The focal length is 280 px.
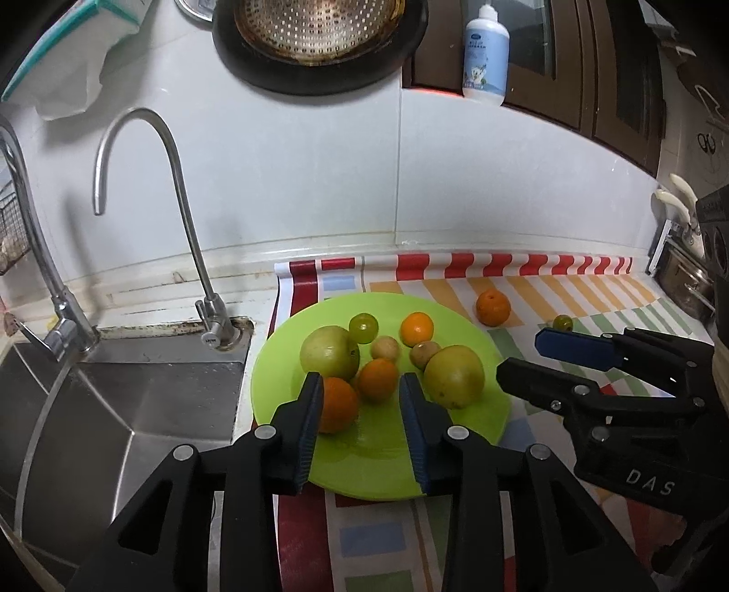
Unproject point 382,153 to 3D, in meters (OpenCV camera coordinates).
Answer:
(0.025, -0.181, 0.287)

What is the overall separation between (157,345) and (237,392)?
152 mm

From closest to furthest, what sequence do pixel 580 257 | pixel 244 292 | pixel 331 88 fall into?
pixel 331 88, pixel 244 292, pixel 580 257

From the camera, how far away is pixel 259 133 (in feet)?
0.827

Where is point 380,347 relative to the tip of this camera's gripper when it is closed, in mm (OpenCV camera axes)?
(17, -2, 112)

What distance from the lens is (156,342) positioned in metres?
0.294

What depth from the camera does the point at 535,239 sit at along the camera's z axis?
37.7 centimetres

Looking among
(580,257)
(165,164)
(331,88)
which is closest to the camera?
(331,88)

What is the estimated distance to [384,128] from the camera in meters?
0.268

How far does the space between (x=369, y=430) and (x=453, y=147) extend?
1.049ft

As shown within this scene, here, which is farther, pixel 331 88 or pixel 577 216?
pixel 577 216

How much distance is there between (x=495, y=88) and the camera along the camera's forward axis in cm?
24.1

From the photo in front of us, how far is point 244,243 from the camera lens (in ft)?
1.094

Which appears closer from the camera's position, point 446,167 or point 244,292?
point 446,167

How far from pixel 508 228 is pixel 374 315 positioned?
0.252 meters

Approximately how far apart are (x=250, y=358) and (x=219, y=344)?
50 mm

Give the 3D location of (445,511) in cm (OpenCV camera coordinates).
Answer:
(5.7, 13.6, 14.6)

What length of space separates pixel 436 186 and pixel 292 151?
179mm

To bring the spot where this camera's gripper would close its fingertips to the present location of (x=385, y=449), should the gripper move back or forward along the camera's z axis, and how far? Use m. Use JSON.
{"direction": "forward", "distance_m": 0.052}

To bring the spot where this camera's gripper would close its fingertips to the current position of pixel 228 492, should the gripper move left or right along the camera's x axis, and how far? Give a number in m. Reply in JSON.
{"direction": "left", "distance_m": 0.032}

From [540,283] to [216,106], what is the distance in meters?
0.504

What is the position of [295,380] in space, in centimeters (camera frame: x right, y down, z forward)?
(-5.5, 5.9, 22.5)

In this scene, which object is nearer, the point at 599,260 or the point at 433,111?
the point at 433,111

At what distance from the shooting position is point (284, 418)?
0.290ft

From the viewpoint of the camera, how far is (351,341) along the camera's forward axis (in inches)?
8.67

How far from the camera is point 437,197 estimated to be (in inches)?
12.92

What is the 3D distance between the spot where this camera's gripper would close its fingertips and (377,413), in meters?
0.092
